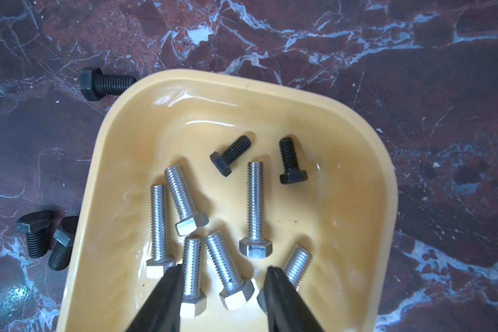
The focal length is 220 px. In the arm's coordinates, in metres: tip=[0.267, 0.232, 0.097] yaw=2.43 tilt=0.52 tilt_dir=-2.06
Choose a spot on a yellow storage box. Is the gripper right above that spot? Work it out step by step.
Yellow storage box: pixel (360, 223)
Spot straight below the gripper: (237, 220)
Offset right in the image ≈ 0.073 m
Offset up in the image ≈ 0.013 m
Image right, in the arm's axes = (cos(yaw), sin(yaw)) = (cos(2.43), sin(2.43)) = (-0.757, 0.653)
Image up, in the arm's axes = (-sin(yaw), cos(yaw)) = (-0.653, -0.757)
Move = offset right · image right + offset up · image up = 0.073 · (-0.757, 0.653) + 0.013 · (-0.653, -0.757) = (-0.064, 0.038) m
Goal = tip + move = (0.267, 0.232) + (-0.064, 0.038) = (0.203, 0.270) m
Distance to move = √((-0.064)² + 0.038²) = 0.074 m
Lined up (within 0.02 m)? 0.074 ≥ 0.02, so no
